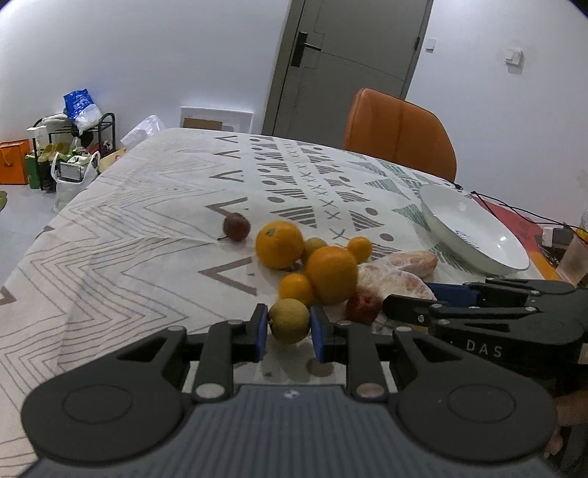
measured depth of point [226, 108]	1.487 metres
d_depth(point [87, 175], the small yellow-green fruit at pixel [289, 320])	1.013 metres
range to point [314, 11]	1.158 metres
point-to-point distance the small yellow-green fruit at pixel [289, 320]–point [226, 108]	1.654 metres
